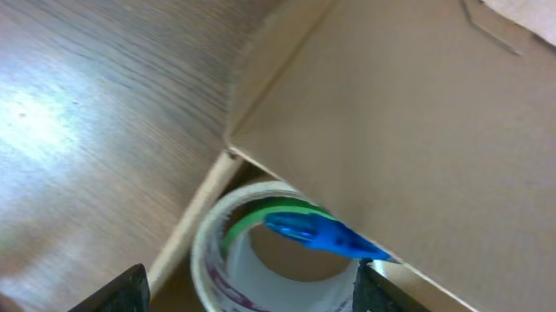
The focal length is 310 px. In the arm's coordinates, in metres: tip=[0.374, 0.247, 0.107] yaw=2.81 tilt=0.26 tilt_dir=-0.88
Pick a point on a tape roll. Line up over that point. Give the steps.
Tape roll: pixel (262, 304)
Going straight down, the gripper lands at: (280, 203)
Gap right in the image ≈ -0.009 m
Gap up in the image ≈ -0.066 m
Image right, in the arm's axes = (cos(yaw), sin(yaw)) = (cos(2.81), sin(2.81)) = (-0.946, 0.326)
Image up, in the arm's axes = (-sin(yaw), cos(yaw)) = (-0.326, -0.946)
Move = gap right × image right + gap up × image up = -0.009 × (-0.946, 0.326) + (-0.066) × (-0.326, -0.946) = (0.030, 0.060) m
Goal = tip + move = (0.374, 0.247) + (0.030, 0.060) = (0.404, 0.307) m
Distance to move = √(0.030² + 0.060²) = 0.067 m
Lined up before moving (within 0.02 m)? 0.067 ≥ 0.02, so no
